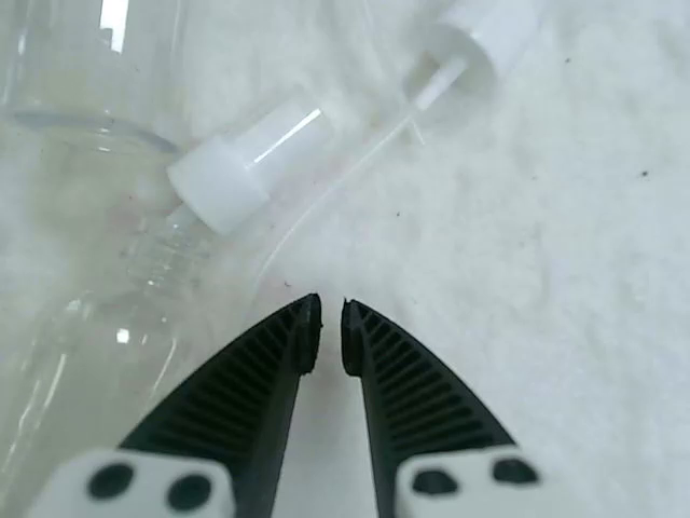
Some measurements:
- camera to the spot at pixel [445, 103] distance pls
[a] 144 mm
[b] 67 mm
- [a]
- Can you tell how far the spot at pixel [429, 41] is from the camera?
[a] 563 mm
[b] 135 mm
[c] 276 mm
- [b]
- Looking at this photo, what's the depth of the spot at pixel [177, 109]?
[a] 149 mm
[b] 285 mm
- [a]
